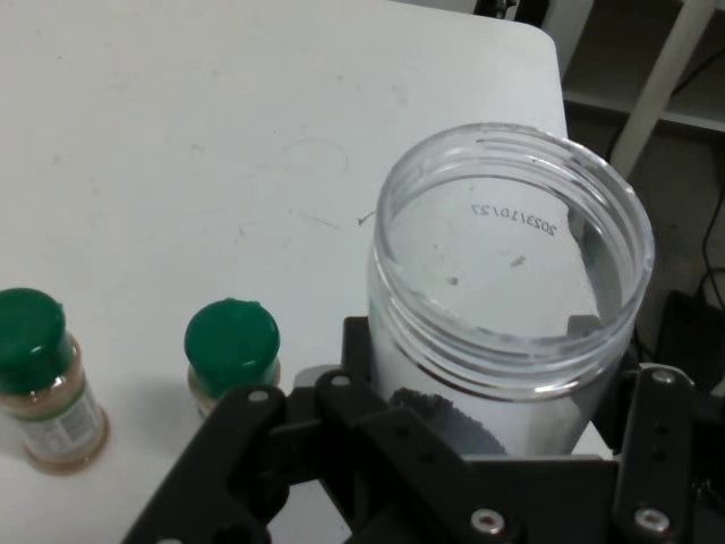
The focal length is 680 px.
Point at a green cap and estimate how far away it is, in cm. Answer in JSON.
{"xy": [232, 334], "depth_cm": 26.1}
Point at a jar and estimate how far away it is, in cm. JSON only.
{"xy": [47, 396], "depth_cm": 27.0}
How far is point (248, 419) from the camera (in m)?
0.129
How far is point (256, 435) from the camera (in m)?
0.125
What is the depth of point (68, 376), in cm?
27.6
